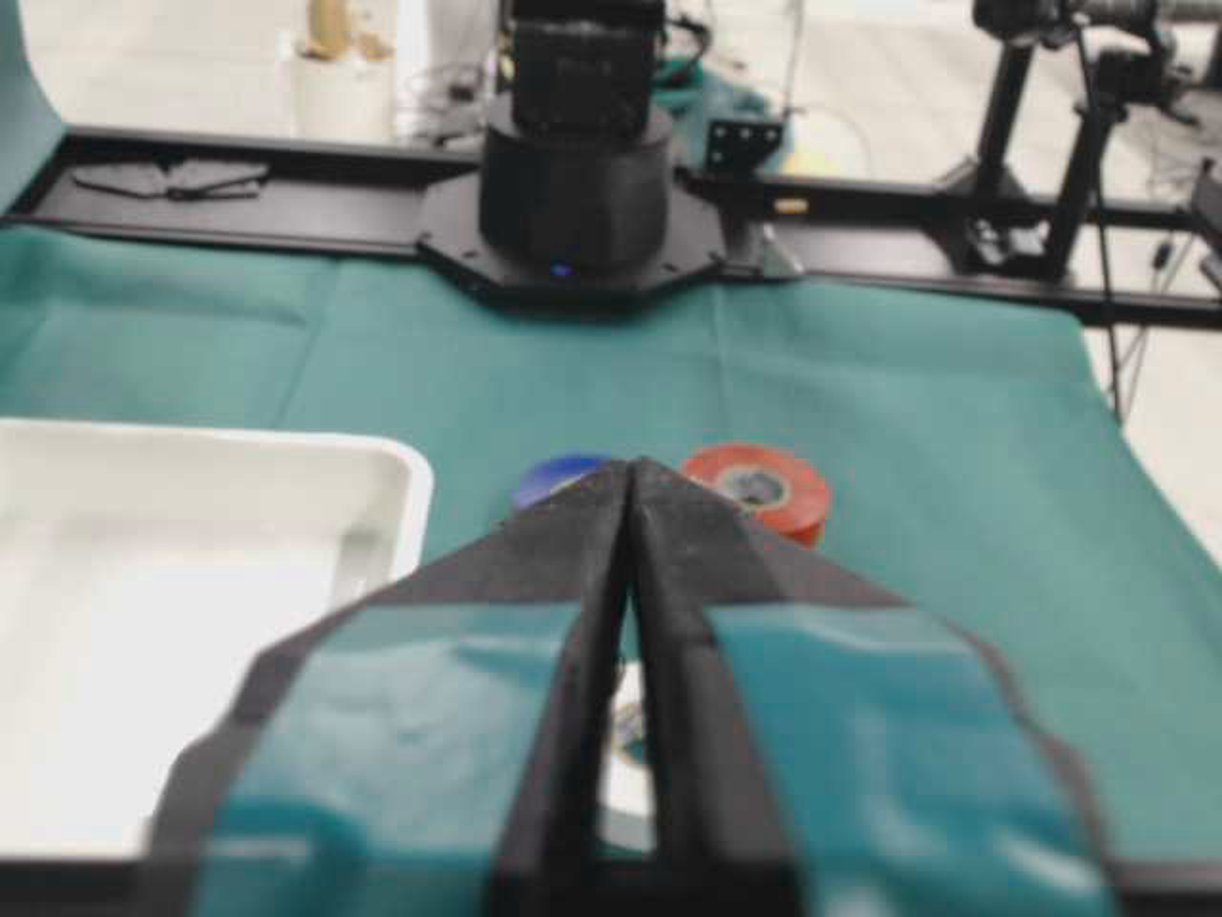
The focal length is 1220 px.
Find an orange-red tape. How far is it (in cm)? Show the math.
Pixel: (757, 486)
Endpoints: (699, 451), (827, 515)
Apparent size = √((827 − 699)² + (515 − 451)²) = 143 px
True size ≈ 7.2 cm
Depth = focal length × true size / apparent size = 1220 × 7.2 / 143 = 61.4 cm
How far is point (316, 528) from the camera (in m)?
0.558
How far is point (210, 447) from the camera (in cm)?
54.2
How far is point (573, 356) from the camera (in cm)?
72.7
